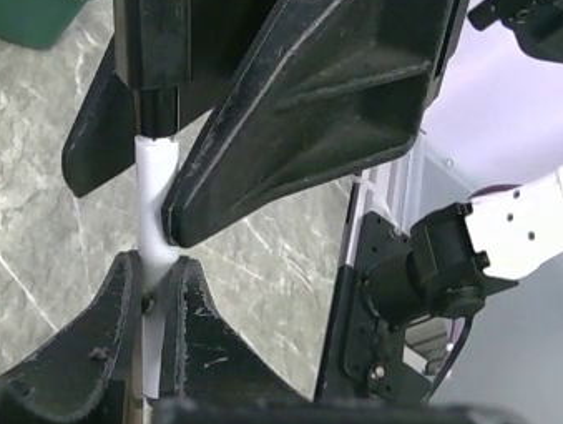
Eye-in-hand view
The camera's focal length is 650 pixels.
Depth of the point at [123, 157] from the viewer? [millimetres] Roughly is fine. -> 153 mm
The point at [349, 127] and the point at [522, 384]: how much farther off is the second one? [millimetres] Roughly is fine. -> 611 mm
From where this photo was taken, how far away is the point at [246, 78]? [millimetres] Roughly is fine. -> 132 mm
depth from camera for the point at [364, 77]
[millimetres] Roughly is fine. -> 158 mm
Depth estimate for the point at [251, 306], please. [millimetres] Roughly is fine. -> 577 mm
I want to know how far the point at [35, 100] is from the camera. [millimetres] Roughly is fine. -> 523 mm
